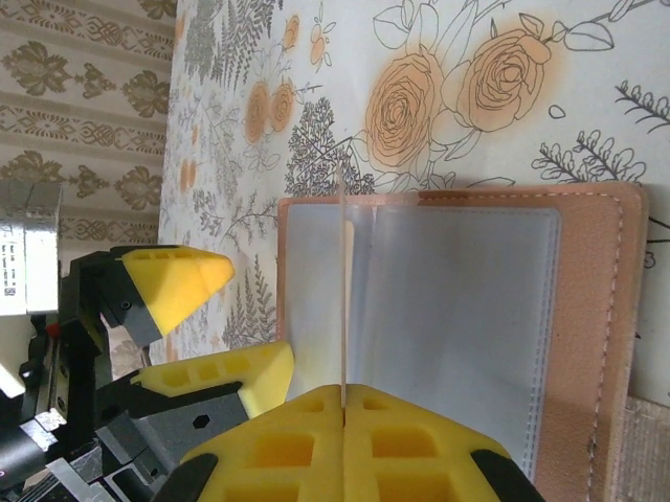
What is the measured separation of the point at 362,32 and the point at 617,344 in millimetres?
143

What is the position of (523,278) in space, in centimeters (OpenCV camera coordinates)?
(4.5, 0.7, 9.9)

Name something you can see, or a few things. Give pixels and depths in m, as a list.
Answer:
- holder [597,314]: 0.084 m
- sleeve [450,314]: 0.117 m

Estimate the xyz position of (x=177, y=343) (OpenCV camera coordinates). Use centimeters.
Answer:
(-17.4, 10.1, 44.2)

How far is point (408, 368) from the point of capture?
131 millimetres

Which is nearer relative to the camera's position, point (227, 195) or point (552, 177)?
point (552, 177)

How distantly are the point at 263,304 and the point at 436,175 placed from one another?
147mm

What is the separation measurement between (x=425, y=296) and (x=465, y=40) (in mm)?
77

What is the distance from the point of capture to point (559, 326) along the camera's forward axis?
0.298ft

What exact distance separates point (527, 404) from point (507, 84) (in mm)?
81

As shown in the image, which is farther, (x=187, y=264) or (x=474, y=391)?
(x=187, y=264)

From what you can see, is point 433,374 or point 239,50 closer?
point 433,374

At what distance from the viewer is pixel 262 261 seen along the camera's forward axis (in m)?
0.24

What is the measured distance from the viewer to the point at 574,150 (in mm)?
91

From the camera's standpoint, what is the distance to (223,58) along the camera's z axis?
0.34 meters

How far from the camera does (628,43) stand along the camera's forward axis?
0.271 feet

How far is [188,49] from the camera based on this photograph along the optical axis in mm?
458

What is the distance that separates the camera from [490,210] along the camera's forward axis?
10.7 cm
